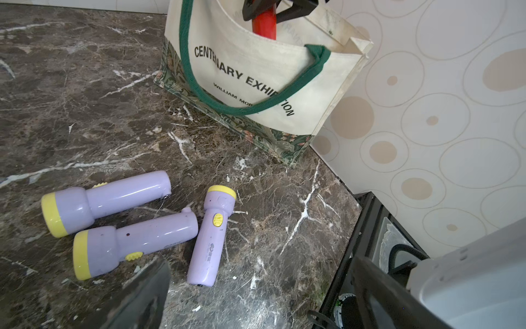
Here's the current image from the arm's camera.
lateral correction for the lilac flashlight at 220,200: Left.
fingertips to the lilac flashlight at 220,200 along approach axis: 15.1cm.
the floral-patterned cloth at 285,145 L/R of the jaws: Right.
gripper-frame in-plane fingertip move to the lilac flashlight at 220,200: Left: 5.8cm, then down: 7.4cm.
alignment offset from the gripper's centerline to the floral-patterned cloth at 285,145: Right: 5.4cm, then down: 5.6cm.
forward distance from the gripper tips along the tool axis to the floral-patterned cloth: 30.4cm.
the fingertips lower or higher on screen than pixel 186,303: Higher.
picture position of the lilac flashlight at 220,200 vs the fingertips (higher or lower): Higher.
